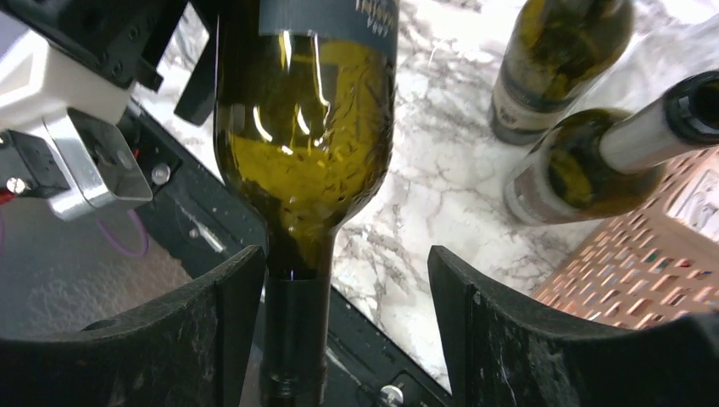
To close the gap between the white label seen at (517, 118) and the wine bottle seen at (308, 51) by moving only the wine bottle seen at (308, 51), which way should the arm slide it in the image, left or right?
A: left
B: right
B: right
Hauling the white label seen at (517, 118) over to the wine bottle seen at (308, 51), which side of the white label seen at (517, 118) is the leading side, right or left?
A: left
B: right
A: left
